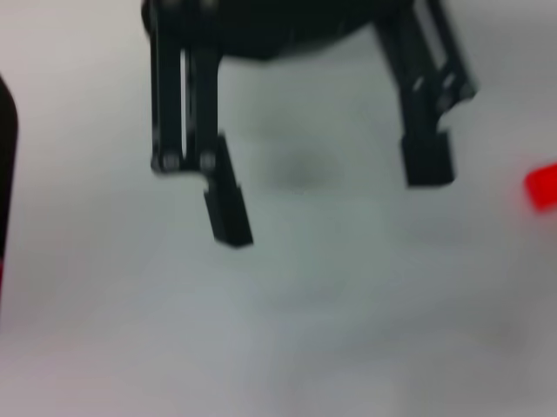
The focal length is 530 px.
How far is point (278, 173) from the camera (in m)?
0.24
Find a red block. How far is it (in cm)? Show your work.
Position in the image: (541, 184)
Edge pixels: (540, 167), (540, 212)
Span in pixels = 212 - 167 = 45 px
Real span ≈ 2.0 cm
Distance from the camera = focal length * real span / span in pixels = 530 * 2.0 / 45 = 23.6 cm
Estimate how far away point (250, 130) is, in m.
0.25
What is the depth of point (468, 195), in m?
0.24
